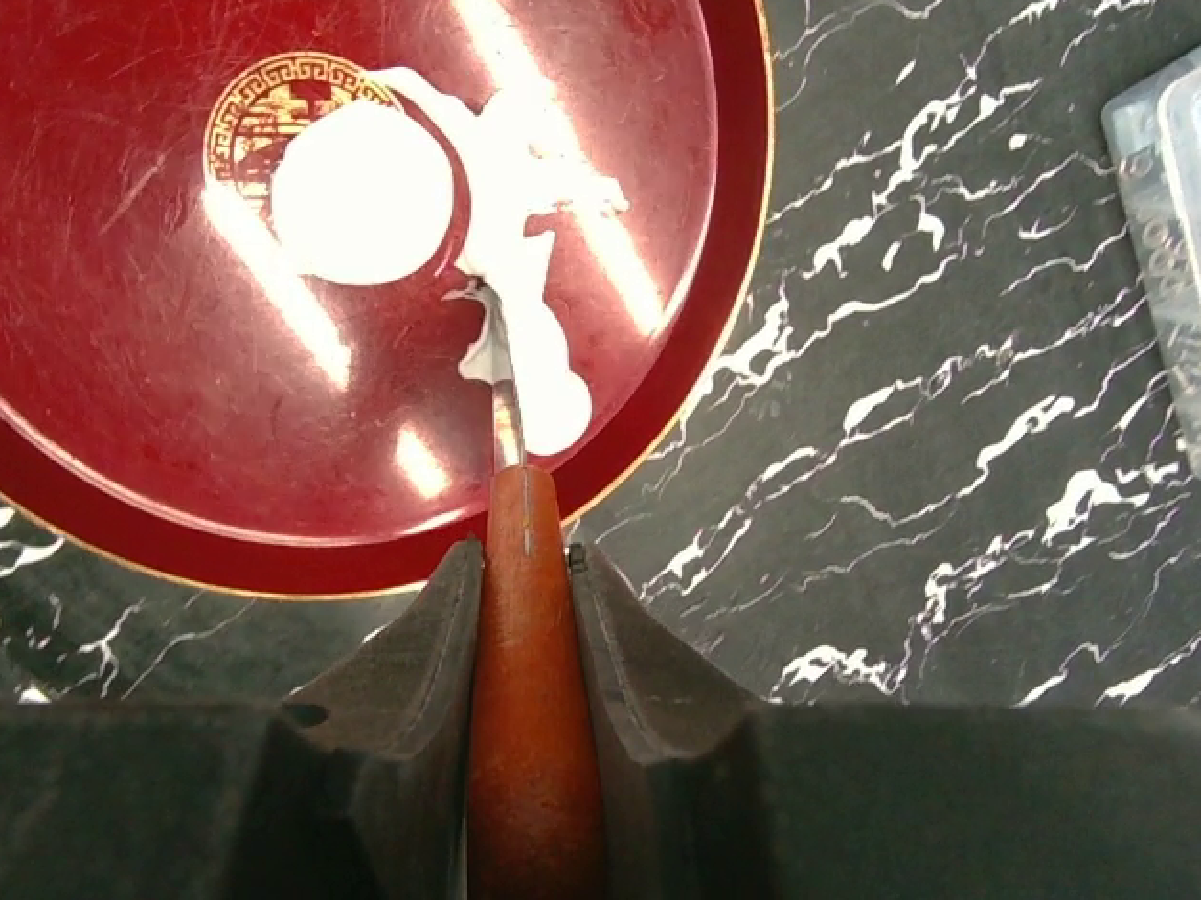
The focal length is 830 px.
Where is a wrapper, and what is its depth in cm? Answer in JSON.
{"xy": [364, 196], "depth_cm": 28.3}
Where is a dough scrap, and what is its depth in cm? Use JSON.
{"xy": [550, 376], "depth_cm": 30.6}
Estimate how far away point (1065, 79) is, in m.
0.330
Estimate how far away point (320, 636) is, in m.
0.340
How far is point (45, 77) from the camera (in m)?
0.256
